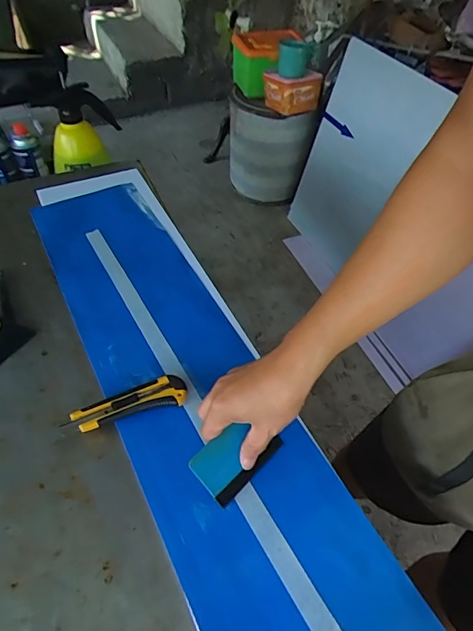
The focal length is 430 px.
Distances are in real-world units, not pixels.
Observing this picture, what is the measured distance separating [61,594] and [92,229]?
1.792 ft

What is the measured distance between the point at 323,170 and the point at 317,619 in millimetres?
1801

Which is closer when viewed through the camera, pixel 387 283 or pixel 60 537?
pixel 387 283

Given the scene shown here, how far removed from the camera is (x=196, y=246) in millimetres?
1851

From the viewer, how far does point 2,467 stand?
482 millimetres

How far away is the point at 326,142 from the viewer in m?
1.827

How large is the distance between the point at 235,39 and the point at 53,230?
1454 mm

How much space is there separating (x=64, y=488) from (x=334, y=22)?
8.375 ft

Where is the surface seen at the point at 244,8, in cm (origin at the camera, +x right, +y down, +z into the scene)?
(4.0, -157.9, 219.5)

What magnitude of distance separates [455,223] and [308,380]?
0.187 m

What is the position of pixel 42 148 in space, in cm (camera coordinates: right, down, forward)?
(-45.2, -38.9, 99.4)

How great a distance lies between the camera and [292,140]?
6.127 feet

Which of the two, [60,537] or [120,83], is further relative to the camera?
[120,83]

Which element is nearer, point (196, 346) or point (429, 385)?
point (429, 385)

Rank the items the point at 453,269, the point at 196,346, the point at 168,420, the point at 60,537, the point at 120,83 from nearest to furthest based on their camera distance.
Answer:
the point at 453,269, the point at 60,537, the point at 168,420, the point at 196,346, the point at 120,83

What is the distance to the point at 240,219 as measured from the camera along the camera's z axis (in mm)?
2005

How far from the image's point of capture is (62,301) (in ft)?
2.141

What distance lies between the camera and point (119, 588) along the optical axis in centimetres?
41.0

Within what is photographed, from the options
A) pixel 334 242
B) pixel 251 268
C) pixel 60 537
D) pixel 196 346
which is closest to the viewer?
pixel 60 537

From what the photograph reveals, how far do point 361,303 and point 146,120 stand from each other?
254.5cm

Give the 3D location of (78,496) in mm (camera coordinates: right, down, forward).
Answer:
(-172, 197, 464)

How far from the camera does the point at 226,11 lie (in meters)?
2.007

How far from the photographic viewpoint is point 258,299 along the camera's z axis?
5.487 ft
